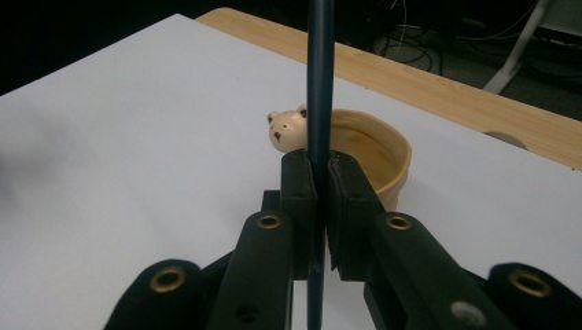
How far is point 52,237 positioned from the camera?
0.842 feet

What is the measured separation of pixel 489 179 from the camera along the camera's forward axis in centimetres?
24.8

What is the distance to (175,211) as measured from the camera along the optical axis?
26.1cm

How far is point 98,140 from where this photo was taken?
13.10 inches

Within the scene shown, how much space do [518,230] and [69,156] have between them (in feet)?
1.393

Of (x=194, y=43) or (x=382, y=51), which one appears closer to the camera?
(x=194, y=43)

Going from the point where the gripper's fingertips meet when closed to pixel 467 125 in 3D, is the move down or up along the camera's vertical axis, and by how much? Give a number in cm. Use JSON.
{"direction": "up", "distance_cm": 4.9}

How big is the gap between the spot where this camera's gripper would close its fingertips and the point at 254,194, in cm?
15.8

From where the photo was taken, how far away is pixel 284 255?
6.1 cm

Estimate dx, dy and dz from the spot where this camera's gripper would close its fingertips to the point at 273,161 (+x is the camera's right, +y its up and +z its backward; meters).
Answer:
(-0.025, 0.010, -0.175)

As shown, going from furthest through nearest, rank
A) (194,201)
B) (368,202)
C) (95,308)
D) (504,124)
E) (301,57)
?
(301,57)
(504,124)
(194,201)
(95,308)
(368,202)

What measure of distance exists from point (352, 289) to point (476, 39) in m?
1.830

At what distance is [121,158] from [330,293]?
0.817 ft

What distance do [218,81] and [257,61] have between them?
63mm

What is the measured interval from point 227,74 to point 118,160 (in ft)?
0.560

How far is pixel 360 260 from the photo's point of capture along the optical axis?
0.076m

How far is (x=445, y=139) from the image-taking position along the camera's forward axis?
283 millimetres

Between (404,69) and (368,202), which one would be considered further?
(404,69)

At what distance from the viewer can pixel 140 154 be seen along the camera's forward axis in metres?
0.312

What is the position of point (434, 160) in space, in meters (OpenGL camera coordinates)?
(0.130, 0.004, -0.268)

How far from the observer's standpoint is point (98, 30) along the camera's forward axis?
2.124ft

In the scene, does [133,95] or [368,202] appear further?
[133,95]

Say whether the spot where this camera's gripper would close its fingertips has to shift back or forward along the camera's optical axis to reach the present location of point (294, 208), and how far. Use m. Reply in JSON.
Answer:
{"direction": "back", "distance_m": 0.034}

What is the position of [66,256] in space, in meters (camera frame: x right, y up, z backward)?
(-0.184, -0.075, -0.243)

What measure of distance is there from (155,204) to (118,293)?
0.078 meters

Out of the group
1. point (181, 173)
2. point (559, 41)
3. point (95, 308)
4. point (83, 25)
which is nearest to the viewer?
point (95, 308)

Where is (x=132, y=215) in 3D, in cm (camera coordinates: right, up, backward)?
(-14.0, -4.5, -26.3)
